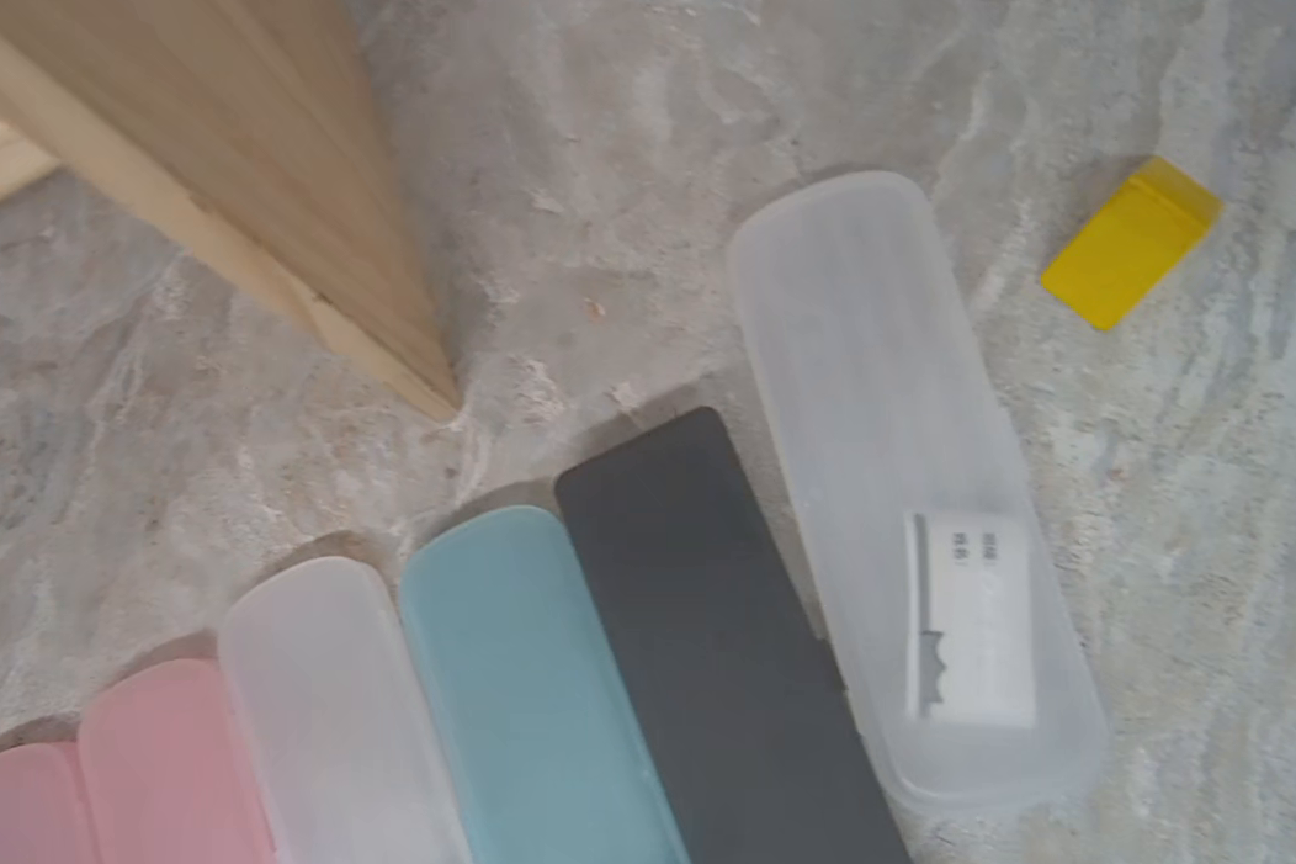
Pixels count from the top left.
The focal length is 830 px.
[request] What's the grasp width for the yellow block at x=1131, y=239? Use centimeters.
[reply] ~3.0 cm
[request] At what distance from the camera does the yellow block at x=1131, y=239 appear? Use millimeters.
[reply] ~286 mm
